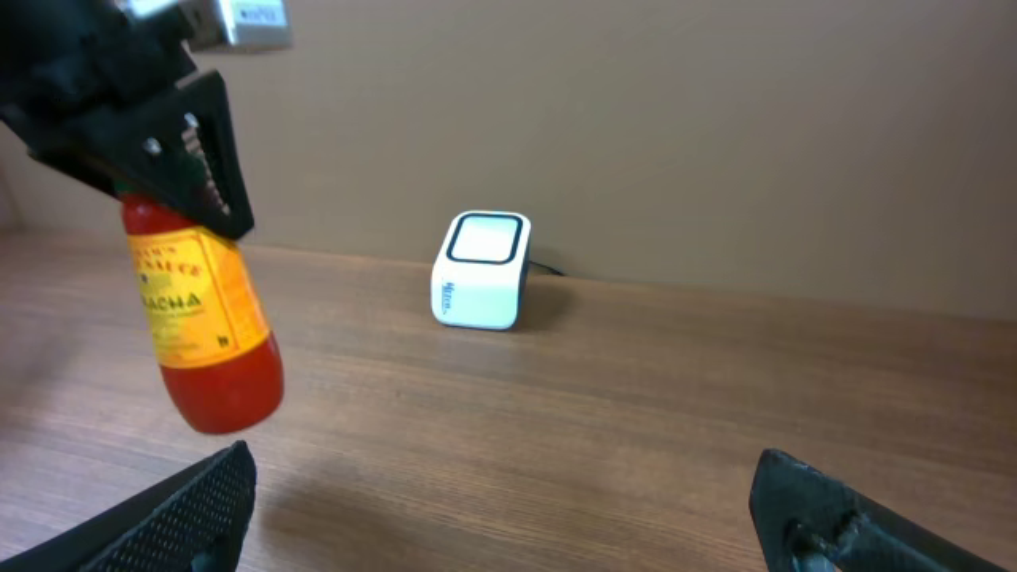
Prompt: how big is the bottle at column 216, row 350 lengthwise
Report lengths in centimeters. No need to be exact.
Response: 12 cm, roughly.

